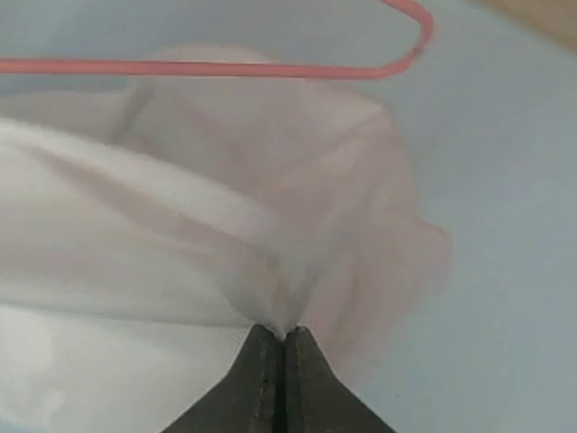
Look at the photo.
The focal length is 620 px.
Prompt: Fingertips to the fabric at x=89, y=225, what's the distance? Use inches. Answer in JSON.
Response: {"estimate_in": 2.5}

